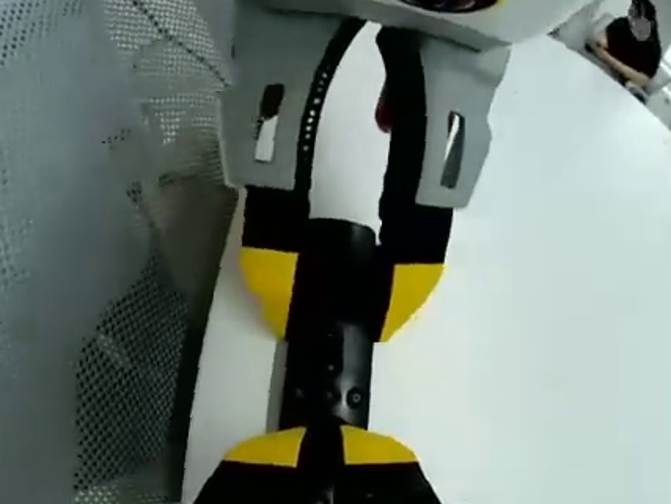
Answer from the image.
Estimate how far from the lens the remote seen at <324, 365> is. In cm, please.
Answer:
14.1 cm
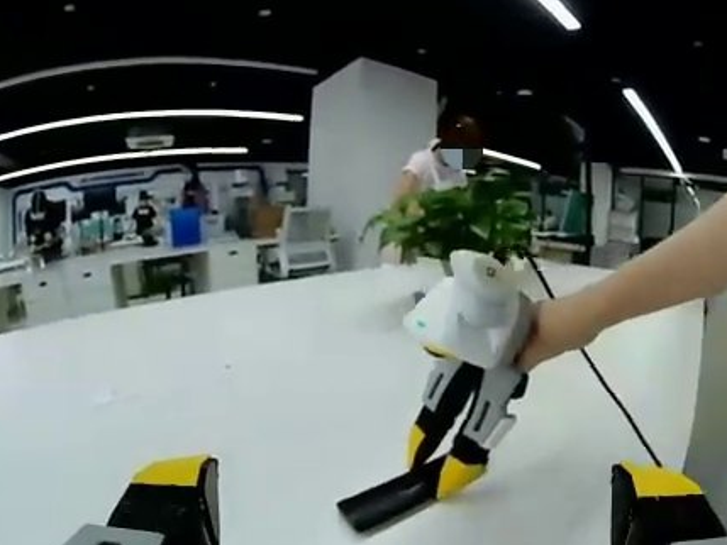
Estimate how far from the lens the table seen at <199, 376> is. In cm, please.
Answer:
51.5 cm
